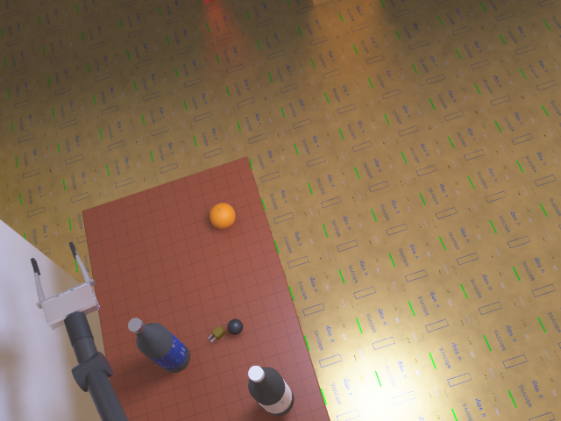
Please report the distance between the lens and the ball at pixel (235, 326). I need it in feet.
~5.4 feet

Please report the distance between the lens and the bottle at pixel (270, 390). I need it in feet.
~4.5 feet

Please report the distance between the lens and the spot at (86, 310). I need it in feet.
~4.7 feet

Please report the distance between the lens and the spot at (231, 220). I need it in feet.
~5.8 feet

